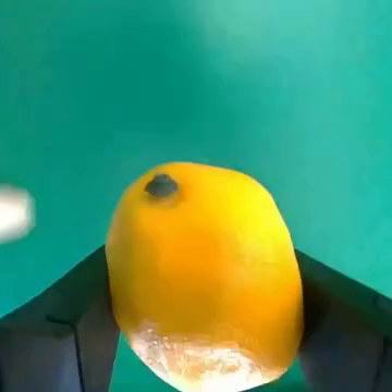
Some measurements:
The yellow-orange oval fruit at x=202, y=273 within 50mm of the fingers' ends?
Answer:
yes
